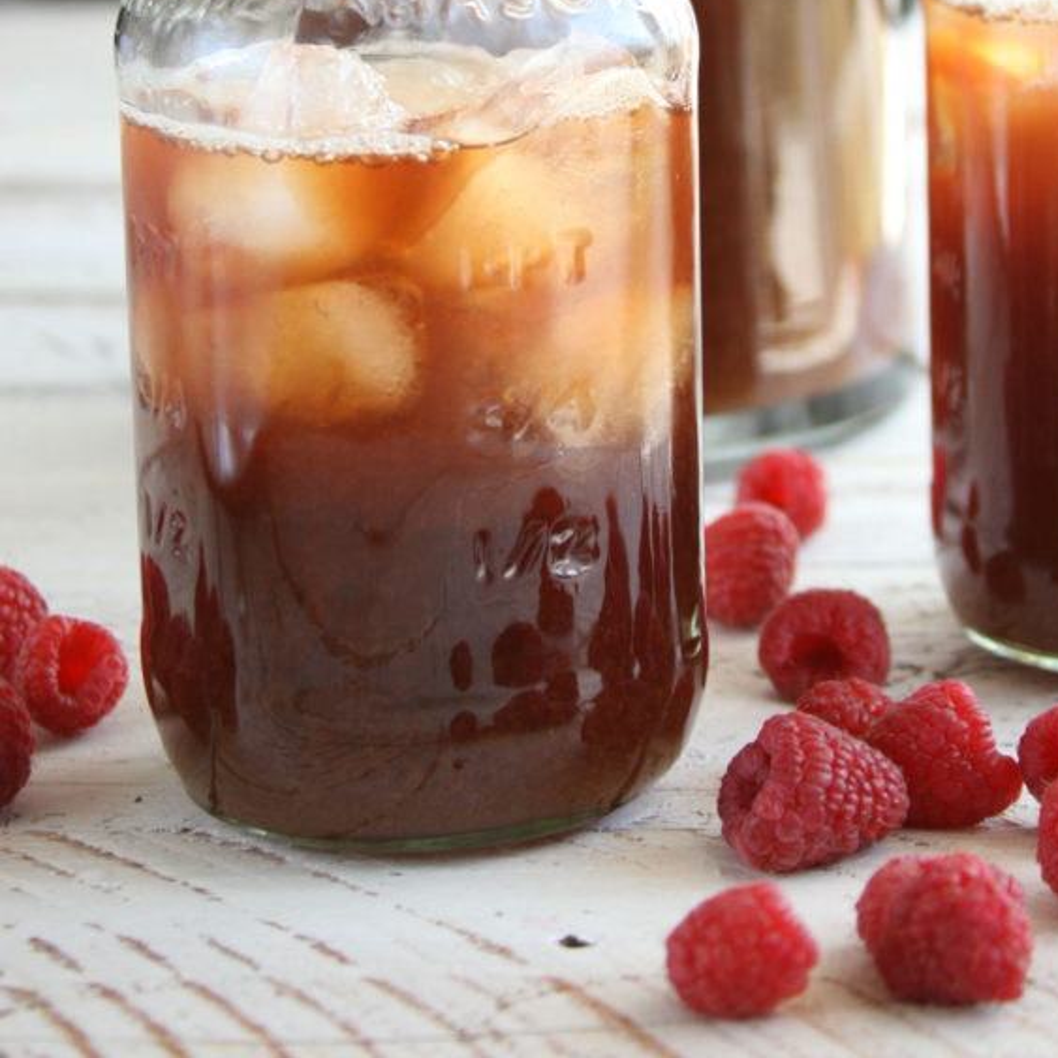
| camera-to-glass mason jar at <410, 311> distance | 58 centimeters. |
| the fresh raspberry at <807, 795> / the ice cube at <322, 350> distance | 10 centimeters. |
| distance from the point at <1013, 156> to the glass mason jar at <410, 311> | 12 centimeters. |
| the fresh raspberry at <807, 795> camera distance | 58 centimeters. |
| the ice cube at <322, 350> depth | 58 centimeters. |
